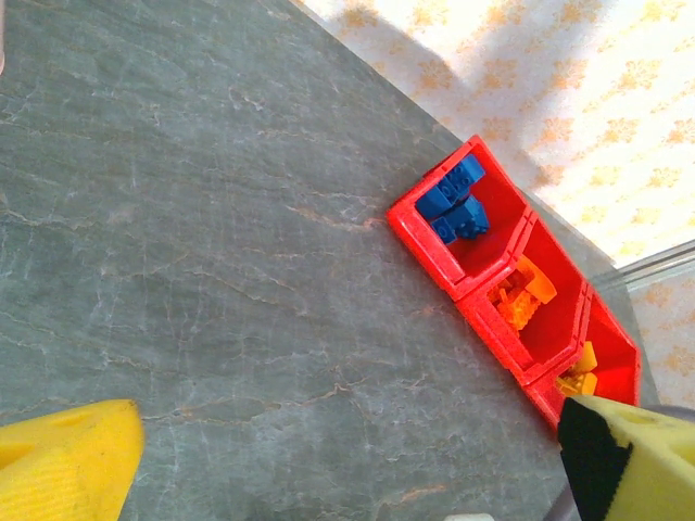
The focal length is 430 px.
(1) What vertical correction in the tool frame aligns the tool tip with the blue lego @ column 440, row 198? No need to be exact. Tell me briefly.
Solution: You'd move 8 cm down.
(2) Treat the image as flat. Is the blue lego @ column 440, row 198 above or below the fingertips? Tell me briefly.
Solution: In the image, the blue lego @ column 440, row 198 is above the fingertips.
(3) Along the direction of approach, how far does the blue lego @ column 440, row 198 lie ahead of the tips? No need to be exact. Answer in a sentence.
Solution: In the pointing direction, the distance still to close between the jaws and the blue lego @ column 440, row 198 is 40 cm.
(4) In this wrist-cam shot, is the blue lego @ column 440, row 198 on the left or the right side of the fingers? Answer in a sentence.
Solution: Aligning the TCP with the blue lego @ column 440, row 198 requires a shift to the right.
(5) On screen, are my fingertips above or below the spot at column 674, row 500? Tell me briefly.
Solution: The fingertips appear above the spot at column 674, row 500 in the frame.
